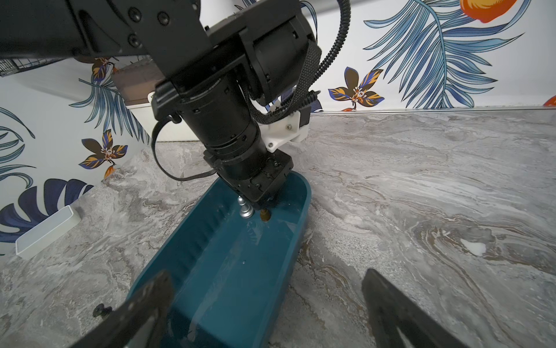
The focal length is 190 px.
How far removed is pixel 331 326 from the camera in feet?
0.679

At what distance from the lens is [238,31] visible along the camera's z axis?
14.2cm

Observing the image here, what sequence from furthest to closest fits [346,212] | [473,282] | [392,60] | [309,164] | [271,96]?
[392,60], [309,164], [346,212], [473,282], [271,96]

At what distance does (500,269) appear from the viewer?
0.690 ft

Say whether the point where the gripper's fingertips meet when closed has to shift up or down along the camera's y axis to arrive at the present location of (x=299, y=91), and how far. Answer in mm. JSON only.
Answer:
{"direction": "up", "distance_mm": 113}

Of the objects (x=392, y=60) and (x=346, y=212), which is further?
(x=392, y=60)

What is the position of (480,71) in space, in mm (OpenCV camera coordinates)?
(427, -185, 392)

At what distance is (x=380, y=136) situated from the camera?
42.6 cm

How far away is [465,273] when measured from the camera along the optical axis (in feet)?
0.705

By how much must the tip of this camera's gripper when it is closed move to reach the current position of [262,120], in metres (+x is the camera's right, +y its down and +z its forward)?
(-0.008, -0.097, 0.098)

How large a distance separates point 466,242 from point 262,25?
0.319 meters

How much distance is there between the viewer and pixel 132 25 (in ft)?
0.387

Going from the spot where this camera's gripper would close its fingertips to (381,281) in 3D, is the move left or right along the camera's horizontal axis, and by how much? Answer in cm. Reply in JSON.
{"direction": "right", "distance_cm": 4.8}

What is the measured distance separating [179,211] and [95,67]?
55.9 cm

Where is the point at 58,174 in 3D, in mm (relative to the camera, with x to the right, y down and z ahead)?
(-577, 11, 531)

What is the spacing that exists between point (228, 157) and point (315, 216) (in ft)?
0.589

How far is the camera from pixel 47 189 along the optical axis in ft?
1.678

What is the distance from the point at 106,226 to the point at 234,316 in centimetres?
35.4

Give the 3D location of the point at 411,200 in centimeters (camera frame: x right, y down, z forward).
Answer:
(21.5, 4.3, 29.4)

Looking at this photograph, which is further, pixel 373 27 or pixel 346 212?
pixel 373 27

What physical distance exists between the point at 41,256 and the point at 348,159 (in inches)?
25.13

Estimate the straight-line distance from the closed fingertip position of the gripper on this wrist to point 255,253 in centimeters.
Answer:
20.2

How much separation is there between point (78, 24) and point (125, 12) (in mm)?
32

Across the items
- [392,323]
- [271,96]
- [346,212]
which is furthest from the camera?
[346,212]

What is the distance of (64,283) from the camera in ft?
1.070

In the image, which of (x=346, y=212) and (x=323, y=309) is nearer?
(x=323, y=309)

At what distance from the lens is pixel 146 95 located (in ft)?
1.802
